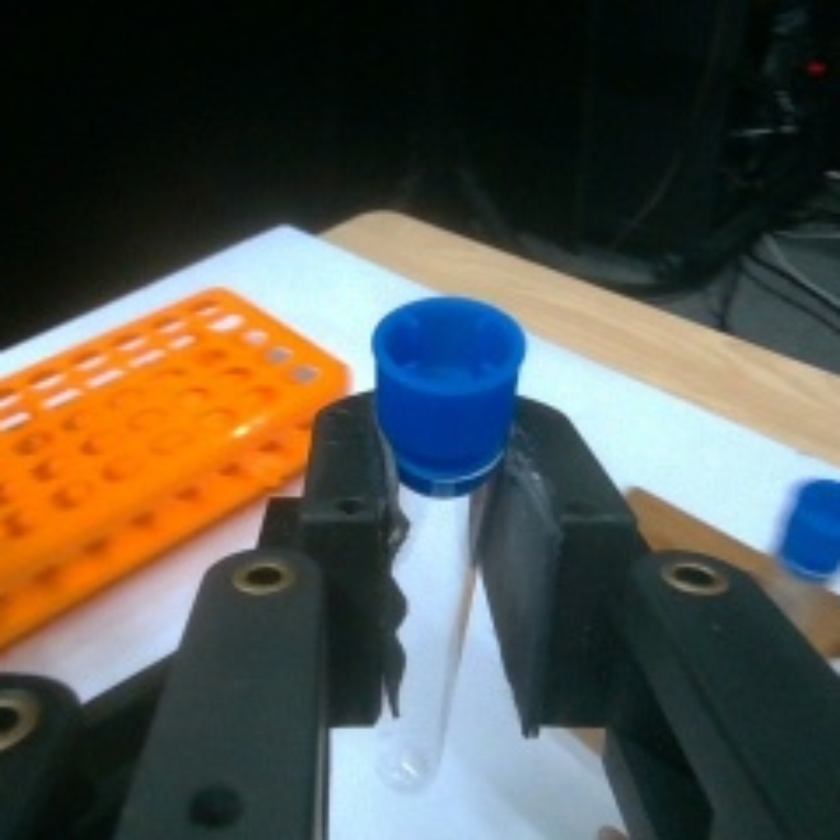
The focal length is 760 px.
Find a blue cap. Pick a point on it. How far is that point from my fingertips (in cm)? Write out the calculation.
Where the fingertips would meet: pixel (419, 463), depth ≈ 11.2 cm
Blue cap: pixel (446, 341), depth ≈ 7.3 cm
Ahead = object depth − fingertip depth = 7.3 − 11.2 = -3.9 cm
Right of the fingertips ≈ -0.1 cm
Down from the fingertips ≈ -1.4 cm
Distance = √(ahead² + right² + down²) = √((-3.9)² + (-0.1)² + (-1.4)²) = 4.1 cm
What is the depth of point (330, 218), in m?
1.565
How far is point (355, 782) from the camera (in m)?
0.250
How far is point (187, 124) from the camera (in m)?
1.229
